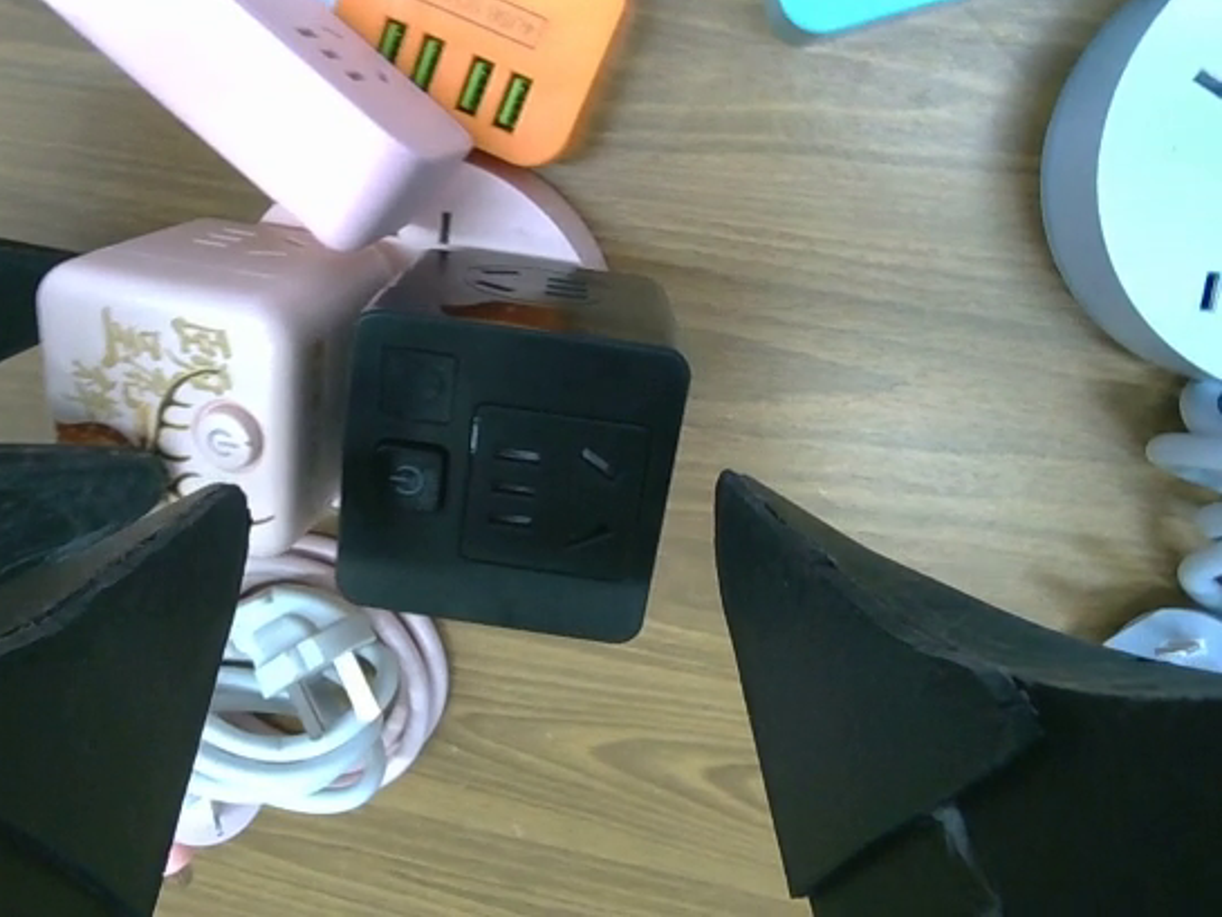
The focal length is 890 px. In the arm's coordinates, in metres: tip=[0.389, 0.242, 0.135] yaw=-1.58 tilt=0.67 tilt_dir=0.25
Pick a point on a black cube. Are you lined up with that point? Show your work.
Black cube: at (507, 483)
Where the gripper would land if lowered straight down: (486, 486)
Error right in the image ≈ 0.003 m
Error up in the image ≈ 0.000 m
Image right, in the arm's axes = (cos(yaw), sin(yaw)) = (cos(-1.58), sin(-1.58)) = (-0.009, -1.000)
Image up, in the arm's axes = (-sin(yaw), cos(yaw)) = (1.000, -0.009)
Move = error right × image right + error up × image up = 0.003 × (-0.009, -1.000) + 0.000 × (1.000, -0.009) = (0.000, -0.003) m
Goal = tip + move = (0.389, 0.242) + (0.000, -0.003) = (0.389, 0.239) m
Distance to move = √(0.000² + (-0.003)²) = 0.003 m
Lined up (within 0.02 m)? 0.003 < 0.02, so yes
